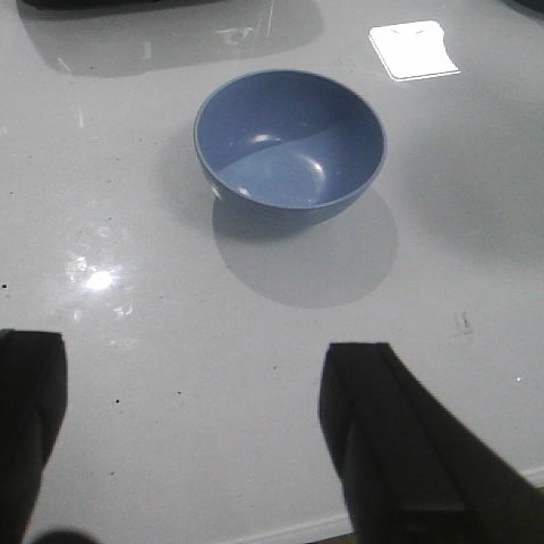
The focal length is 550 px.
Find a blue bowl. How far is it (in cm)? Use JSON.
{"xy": [289, 144], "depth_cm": 45.4}
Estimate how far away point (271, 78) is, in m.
0.434
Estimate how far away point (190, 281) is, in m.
0.390
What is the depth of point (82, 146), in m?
0.461
